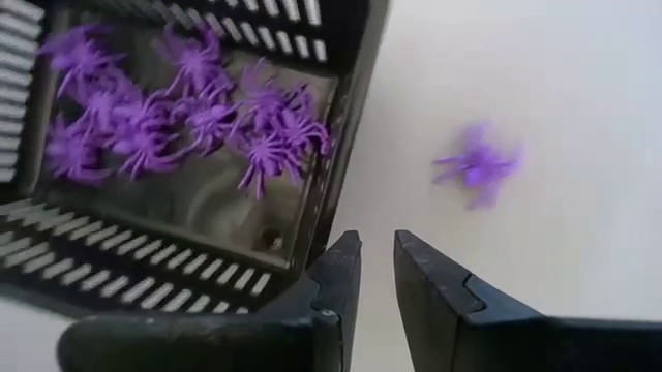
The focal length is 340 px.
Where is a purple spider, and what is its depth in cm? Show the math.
Position in the image: (72, 151)
Edge pixels: (55, 120), (86, 183)
Size in pixels = sqrt((86 - 55)**2 + (183 - 120)**2) = 70 px
Physical size ~ 3.4 cm
Distance = focal length * physical size / size in pixels = 340 * 3.4 / 70 = 16.5 cm
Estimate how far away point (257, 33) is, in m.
0.139
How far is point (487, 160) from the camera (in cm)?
14.1
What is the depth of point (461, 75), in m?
0.139
